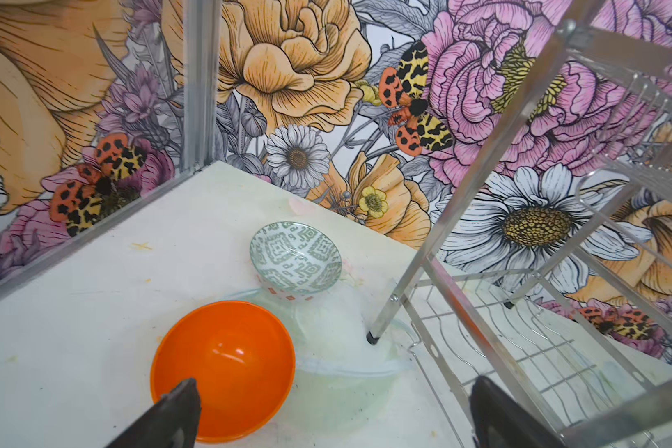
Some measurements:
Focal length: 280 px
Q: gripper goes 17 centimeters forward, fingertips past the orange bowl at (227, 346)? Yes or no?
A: yes
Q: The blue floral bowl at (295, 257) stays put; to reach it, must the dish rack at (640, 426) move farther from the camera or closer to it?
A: farther
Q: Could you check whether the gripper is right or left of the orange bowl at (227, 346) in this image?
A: right
